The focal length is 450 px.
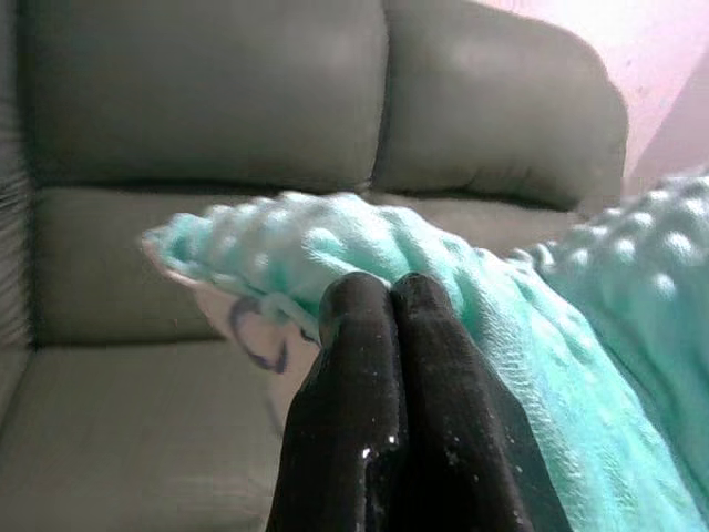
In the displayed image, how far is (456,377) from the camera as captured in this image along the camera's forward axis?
63 millimetres

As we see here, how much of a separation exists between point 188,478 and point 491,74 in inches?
31.62

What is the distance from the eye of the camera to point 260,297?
0.134 metres

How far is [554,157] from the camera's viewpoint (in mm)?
907

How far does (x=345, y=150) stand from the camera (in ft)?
2.621

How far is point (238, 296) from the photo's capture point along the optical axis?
14.0 centimetres

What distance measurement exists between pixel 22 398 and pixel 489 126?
84.6 cm

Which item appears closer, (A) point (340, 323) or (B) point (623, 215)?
(A) point (340, 323)

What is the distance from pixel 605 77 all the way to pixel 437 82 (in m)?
0.393

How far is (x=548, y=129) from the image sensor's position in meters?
0.876

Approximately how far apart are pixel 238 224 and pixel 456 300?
7.3 centimetres

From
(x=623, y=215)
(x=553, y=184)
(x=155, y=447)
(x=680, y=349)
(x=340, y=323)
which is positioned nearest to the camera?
(x=340, y=323)

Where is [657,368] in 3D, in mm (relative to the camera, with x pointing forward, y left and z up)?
(148, -99, -34)

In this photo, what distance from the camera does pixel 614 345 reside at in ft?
0.513

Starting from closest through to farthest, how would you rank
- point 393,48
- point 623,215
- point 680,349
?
point 680,349, point 623,215, point 393,48

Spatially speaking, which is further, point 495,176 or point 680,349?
point 495,176

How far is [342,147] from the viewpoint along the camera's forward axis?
0.796m

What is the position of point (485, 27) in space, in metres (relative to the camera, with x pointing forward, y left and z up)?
(0.836, -0.236, 0.453)

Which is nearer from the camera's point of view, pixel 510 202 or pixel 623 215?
pixel 623 215

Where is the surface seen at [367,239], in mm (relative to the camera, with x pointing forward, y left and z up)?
(122, -2, 7)

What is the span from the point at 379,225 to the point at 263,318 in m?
0.047

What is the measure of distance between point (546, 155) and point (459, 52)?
0.894ft

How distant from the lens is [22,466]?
1.574 feet
